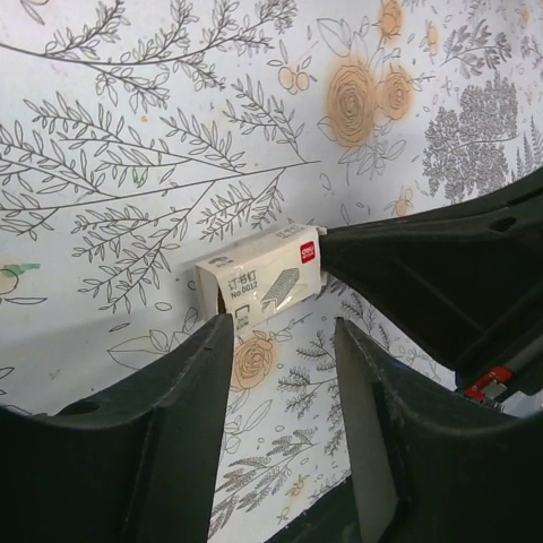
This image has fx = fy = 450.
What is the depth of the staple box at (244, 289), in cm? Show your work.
Real size ≈ 5.5 cm
Endpoints: (201, 308), (319, 257)
Apparent size = √((319 − 201)² + (308 − 257)²) = 129 px
Distance from the camera = focal length × real size ÷ apparent size = 450 × 5.5 ÷ 129 = 19.2 cm
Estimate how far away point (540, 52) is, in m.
0.387
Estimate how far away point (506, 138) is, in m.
0.371
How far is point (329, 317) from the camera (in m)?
0.252
